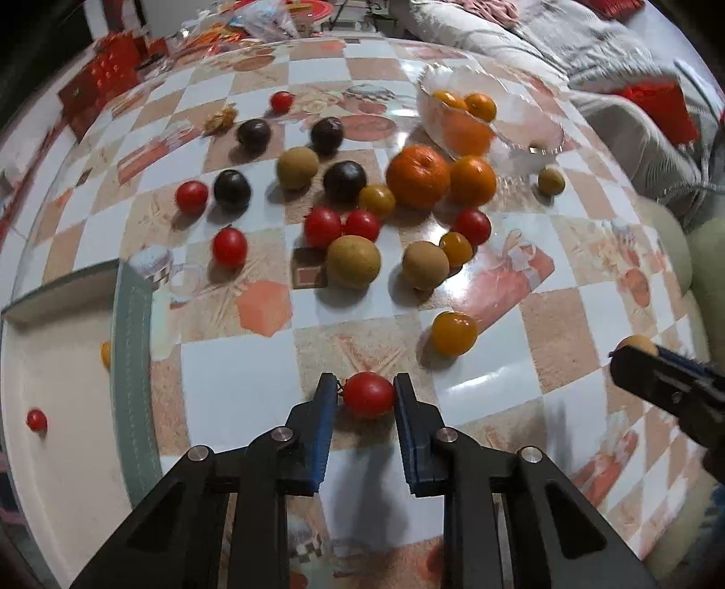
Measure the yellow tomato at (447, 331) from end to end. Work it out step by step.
True size ≈ 2.3 cm
Endpoints: (431, 324), (474, 344)
Size in pixels = sqrt((474 - 431)^2 + (344 - 324)^2) = 47 px
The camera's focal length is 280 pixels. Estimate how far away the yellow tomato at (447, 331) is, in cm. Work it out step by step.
Distance from the camera = focal length * true size / size in pixels = 280 * 2.3 / 47 = 13.7 cm
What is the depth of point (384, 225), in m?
0.161
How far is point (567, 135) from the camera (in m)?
0.238
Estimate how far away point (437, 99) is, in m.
0.140
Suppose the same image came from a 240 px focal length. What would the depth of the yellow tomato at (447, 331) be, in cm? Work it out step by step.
Distance from the camera = focal length * true size / size in pixels = 240 * 2.3 / 47 = 11.7 cm
